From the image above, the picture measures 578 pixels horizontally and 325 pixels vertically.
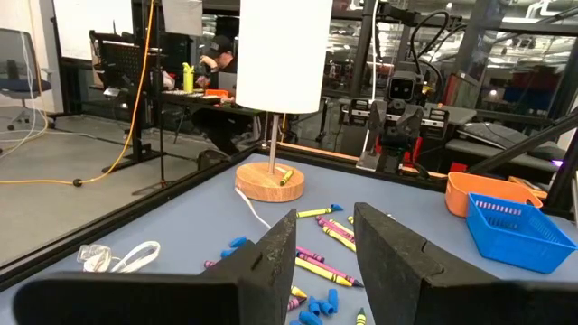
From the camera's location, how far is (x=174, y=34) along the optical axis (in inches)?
118.30

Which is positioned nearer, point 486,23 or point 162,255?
point 162,255

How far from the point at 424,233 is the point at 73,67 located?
463.7 centimetres

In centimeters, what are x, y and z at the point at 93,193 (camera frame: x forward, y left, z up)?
(216.8, 148.1, -20.9)

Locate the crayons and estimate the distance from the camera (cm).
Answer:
[321,263], 38.6 cm

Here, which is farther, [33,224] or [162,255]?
[33,224]

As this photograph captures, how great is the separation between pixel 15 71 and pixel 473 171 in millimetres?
4430

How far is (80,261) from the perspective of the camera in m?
0.32

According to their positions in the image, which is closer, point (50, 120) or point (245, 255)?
point (245, 255)

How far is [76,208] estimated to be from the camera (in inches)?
76.79

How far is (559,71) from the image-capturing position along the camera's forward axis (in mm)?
3090

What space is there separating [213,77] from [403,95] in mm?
2256

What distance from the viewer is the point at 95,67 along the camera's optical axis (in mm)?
2256

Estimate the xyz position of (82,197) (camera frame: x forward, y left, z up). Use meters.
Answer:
(2.093, 1.509, -0.228)

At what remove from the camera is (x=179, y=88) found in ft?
8.16

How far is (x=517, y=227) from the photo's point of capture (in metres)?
0.53

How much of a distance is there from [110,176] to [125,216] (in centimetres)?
242.8

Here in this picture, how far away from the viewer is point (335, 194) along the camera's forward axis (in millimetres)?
610
